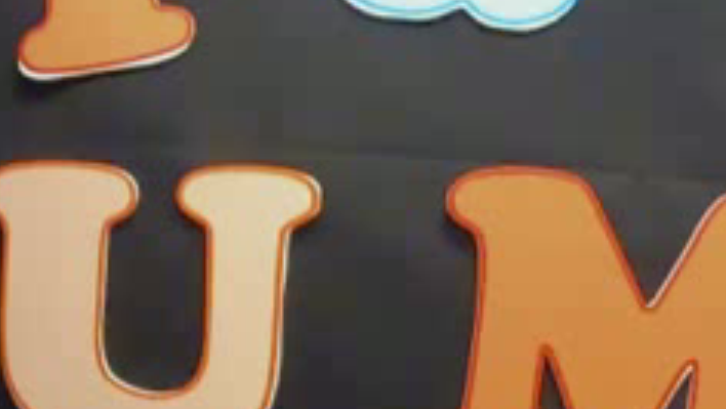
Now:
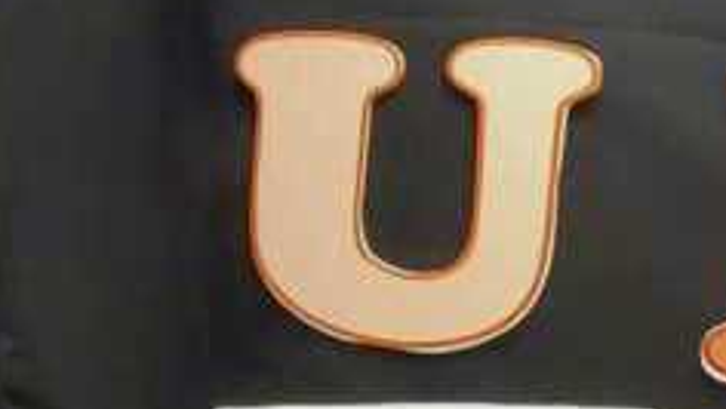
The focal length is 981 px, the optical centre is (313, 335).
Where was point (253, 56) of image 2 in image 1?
out of view
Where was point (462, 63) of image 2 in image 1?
[192, 189]
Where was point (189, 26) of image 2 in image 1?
out of view
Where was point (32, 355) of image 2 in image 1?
out of view
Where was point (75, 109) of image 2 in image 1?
out of view
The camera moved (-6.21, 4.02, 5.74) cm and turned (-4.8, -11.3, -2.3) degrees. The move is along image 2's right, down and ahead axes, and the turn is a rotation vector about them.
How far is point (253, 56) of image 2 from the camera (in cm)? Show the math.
In image 1: out of view, so can't triangulate
Depth by eye ≈ 89.1 cm
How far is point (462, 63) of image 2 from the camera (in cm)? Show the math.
In image 1: (192, 189)
Lens distortion: too large to triangulate
Depth by eye ≈ 82.5 cm
